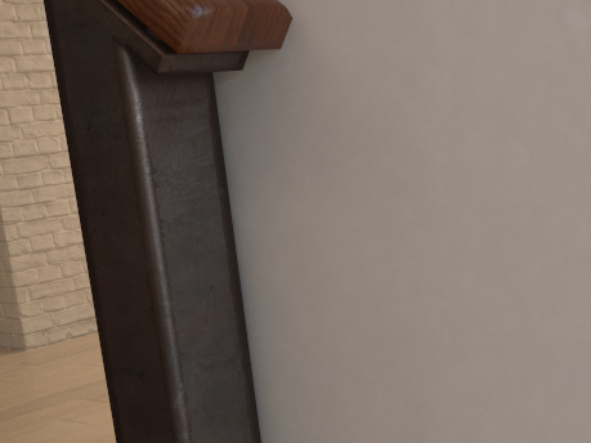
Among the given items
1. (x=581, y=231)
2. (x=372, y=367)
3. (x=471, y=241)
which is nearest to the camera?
(x=581, y=231)

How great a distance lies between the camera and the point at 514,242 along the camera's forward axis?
0.77 metres

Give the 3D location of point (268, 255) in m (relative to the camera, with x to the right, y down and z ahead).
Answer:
(-0.02, 0.03, 0.94)

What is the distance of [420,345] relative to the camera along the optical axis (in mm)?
842

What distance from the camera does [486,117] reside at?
78 cm

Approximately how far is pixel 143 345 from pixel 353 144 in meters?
0.24

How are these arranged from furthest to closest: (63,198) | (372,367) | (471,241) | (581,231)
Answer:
(63,198) → (372,367) → (471,241) → (581,231)

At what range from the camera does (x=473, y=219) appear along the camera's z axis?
0.79m

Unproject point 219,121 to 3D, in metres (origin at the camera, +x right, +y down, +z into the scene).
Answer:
(-0.06, -0.08, 0.95)

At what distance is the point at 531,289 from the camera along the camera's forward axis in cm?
77

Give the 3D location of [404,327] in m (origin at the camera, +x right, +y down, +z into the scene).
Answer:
(0.08, 0.08, 0.85)

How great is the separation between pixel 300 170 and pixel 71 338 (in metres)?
0.30

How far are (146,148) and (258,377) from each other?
222 mm

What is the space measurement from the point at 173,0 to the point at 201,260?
211 millimetres

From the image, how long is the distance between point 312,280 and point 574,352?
0.79 ft

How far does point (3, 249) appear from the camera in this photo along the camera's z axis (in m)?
1.10

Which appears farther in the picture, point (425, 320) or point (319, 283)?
point (319, 283)

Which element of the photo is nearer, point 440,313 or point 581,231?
point 581,231

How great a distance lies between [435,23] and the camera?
0.79 meters

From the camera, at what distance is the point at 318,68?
2.86 feet

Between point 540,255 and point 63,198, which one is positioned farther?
point 63,198

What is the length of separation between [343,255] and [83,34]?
0.26 meters

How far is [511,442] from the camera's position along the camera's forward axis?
0.80 meters
